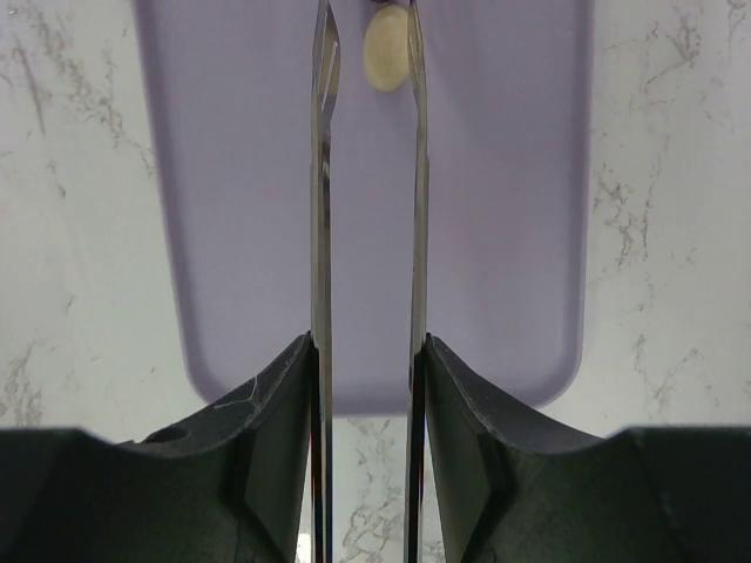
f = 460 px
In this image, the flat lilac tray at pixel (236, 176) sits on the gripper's left.
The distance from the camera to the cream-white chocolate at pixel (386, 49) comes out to 0.222 m.
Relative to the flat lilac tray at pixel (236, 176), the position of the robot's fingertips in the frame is lower.
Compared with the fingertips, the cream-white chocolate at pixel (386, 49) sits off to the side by 0.009 m to the right.
